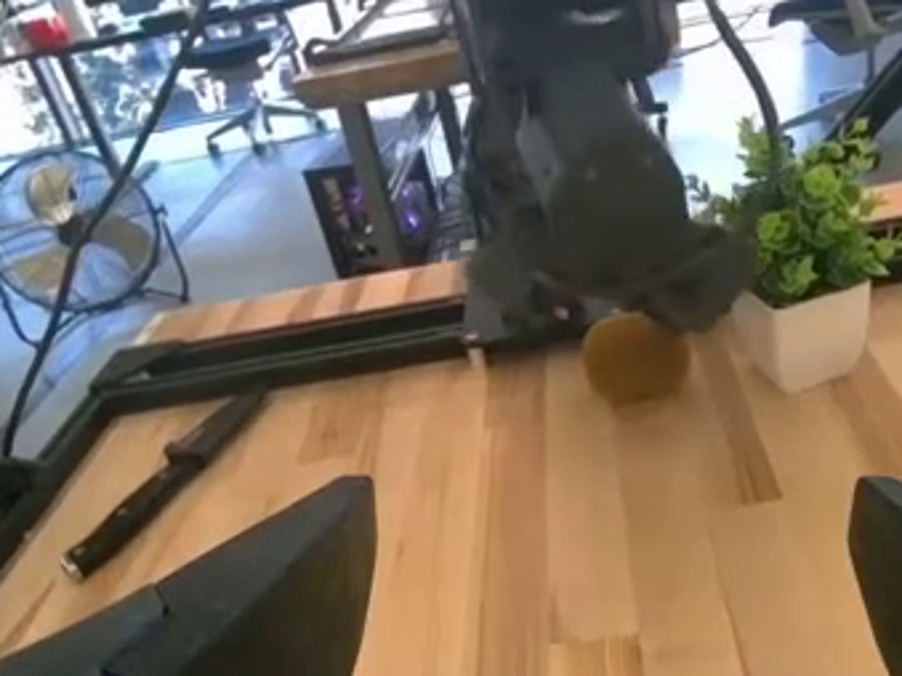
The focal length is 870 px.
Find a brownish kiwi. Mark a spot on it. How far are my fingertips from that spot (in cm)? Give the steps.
Where the fingertips would meet: at (631, 516), depth ≈ 11.0 cm
Brownish kiwi: at (631, 357), depth ≈ 57.8 cm
Forward = object depth − fingertip depth = 57.8 − 11.0 = 46.8 cm
Right of the fingertips ≈ 4.4 cm
Down from the fingertips ≈ -2.4 cm
Total distance = √(forward² + right² + down²) = √(46.8² + 4.4² + (-2.4)²) = 47.1 cm
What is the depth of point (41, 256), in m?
2.990
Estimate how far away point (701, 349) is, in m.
0.613
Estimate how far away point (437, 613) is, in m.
0.445
